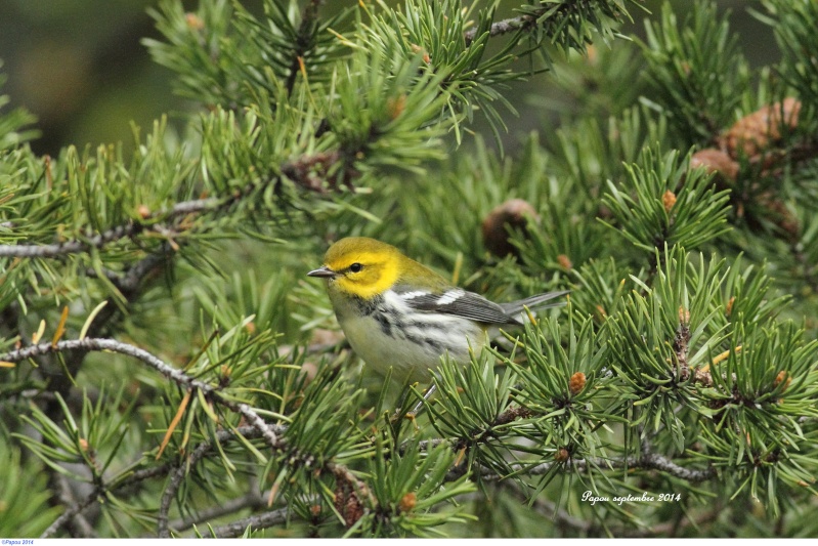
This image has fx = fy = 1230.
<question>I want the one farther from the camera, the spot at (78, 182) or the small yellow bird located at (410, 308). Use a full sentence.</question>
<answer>Given the spot at (78, 182) and the small yellow bird located at (410, 308), the farther one from the lens is the small yellow bird located at (410, 308).</answer>
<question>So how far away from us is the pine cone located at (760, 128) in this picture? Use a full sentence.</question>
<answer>Seen from the camera, the pine cone located at (760, 128) lies at a depth of 53.6 cm.</answer>
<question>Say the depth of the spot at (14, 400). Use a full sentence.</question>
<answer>In this image, the depth of the spot at (14, 400) is roughly 49.1 cm.</answer>
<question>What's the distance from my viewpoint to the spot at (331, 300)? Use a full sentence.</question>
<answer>In camera coordinates, the spot at (331, 300) has a depth of 56.4 cm.</answer>
